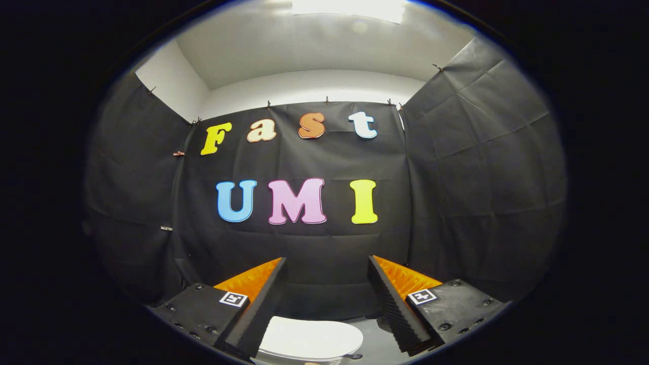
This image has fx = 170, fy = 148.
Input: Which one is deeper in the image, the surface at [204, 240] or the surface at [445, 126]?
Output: the surface at [204, 240]
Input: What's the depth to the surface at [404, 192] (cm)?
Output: approx. 97.1 cm
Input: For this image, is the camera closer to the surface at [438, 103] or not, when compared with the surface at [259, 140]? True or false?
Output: true
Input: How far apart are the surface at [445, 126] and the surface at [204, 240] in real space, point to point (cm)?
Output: approx. 174.8 cm
